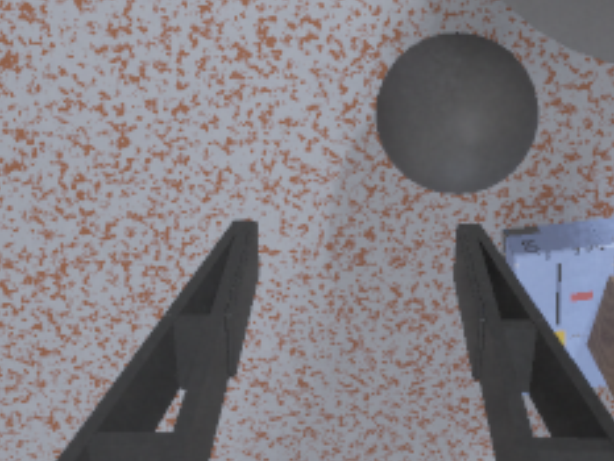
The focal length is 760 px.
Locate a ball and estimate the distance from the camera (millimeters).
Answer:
(457, 114), 233 millimeters

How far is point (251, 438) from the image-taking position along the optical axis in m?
0.376

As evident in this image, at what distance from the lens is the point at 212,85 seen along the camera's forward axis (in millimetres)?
285

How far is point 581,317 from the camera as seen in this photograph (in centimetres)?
31.4

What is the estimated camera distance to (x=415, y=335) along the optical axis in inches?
13.61
